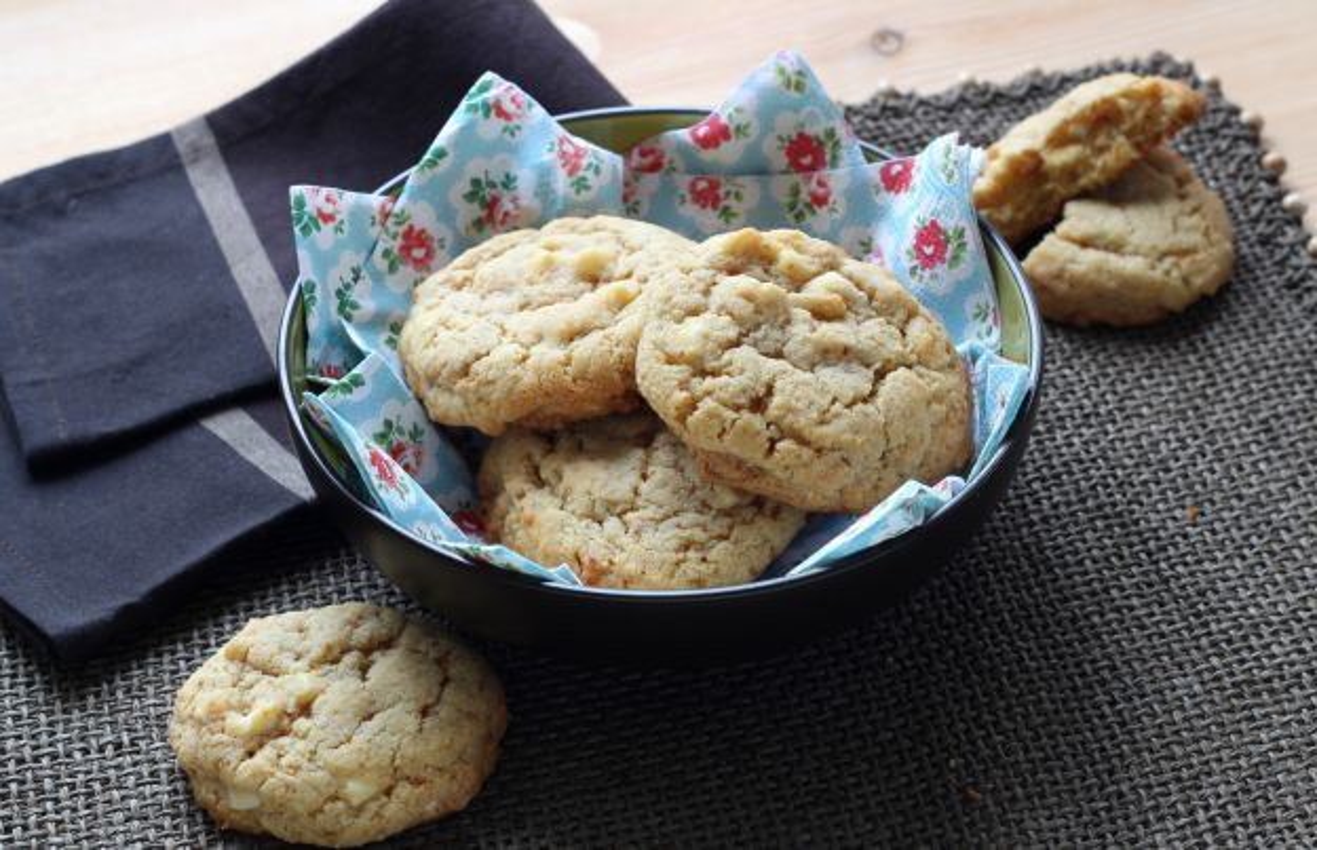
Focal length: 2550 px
Straight-line distance, the black ceramic bowl located at <678, 608> to the stack of cookie located at <712, 389>: 0.05 m.
Measured from the camera, the cookie located at <805, 374> is 0.58 m away.
The floral fabric liner appears at a camera distance of 0.68 m.
The bowl rim located at <678, 593> and the cookie located at <805, 374> are 0.06 m apart.
The distance between the lens and the stack of cookie located at <712, 389> is 0.57 m.
The estimated depth of point <216, 591> from the camera is 0.65 m.
The distance between the lens and the bowl rim is 0.56 m.
